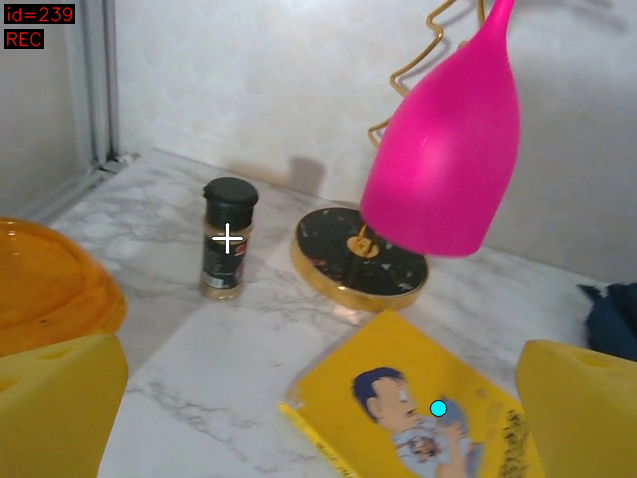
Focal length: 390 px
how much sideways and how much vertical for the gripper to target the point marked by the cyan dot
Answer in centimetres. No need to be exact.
right 9, down 18
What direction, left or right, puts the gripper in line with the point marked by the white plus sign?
left
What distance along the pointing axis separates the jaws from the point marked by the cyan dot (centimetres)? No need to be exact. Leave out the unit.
12
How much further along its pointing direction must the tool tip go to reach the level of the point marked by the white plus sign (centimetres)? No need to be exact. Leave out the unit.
19
